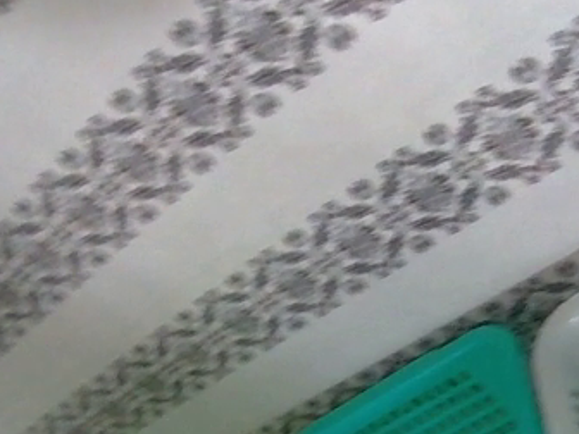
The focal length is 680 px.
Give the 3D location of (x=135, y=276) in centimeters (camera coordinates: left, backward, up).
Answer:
(10.8, -48.8, -4.2)

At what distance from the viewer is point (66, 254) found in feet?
1.588

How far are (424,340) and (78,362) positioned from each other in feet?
0.925

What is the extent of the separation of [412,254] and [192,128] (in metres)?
0.159

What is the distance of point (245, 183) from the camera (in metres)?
0.422

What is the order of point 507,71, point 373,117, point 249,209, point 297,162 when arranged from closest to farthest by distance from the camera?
point 507,71 < point 373,117 < point 297,162 < point 249,209

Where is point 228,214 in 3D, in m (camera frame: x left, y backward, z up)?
(0.038, -0.440, 0.001)

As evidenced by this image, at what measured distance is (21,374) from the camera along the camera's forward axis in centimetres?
58.3

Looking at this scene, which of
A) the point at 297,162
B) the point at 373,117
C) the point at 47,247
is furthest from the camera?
the point at 47,247

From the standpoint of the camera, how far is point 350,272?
1.492 feet

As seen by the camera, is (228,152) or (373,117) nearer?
(373,117)

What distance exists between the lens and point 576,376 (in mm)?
371

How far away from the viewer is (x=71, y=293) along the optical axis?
50.9cm

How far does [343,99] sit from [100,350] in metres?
0.301

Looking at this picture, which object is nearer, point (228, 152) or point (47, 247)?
point (228, 152)

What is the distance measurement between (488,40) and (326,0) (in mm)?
84

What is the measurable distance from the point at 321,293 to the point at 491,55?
0.667ft

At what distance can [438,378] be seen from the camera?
0.455 meters

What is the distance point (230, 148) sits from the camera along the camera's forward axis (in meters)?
0.408

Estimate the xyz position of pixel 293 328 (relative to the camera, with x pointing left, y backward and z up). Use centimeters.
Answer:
(-0.4, -49.8, -8.2)

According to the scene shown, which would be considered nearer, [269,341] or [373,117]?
[373,117]

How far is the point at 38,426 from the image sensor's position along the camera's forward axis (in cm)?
63.0

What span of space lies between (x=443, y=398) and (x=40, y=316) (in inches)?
12.17
